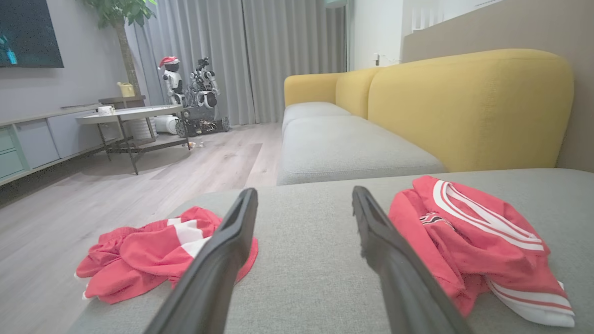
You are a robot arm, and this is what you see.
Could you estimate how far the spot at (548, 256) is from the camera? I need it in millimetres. 303
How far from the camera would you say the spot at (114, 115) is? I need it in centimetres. 173.7
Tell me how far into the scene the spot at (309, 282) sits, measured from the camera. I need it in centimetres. 30.4
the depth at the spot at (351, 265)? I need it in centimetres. 32.2
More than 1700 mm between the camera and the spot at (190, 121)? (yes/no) Yes.
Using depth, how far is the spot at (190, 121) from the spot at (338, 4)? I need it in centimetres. 238.4
